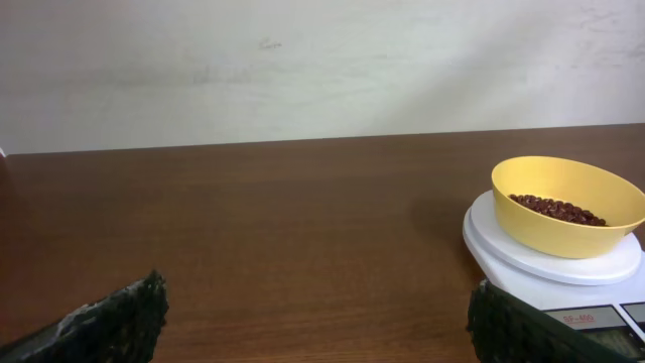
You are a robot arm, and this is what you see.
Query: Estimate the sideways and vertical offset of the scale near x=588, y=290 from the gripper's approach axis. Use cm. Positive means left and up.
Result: (-22.3, -13.0)
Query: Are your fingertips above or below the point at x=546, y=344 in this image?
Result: above
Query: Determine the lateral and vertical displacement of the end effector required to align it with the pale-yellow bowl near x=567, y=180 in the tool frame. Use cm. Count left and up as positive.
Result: (-25.7, -7.6)
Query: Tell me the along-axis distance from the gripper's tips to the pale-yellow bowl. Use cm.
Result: 23.6
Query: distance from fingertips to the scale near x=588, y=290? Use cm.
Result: 29.1
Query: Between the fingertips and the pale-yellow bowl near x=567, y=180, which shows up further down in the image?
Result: the fingertips
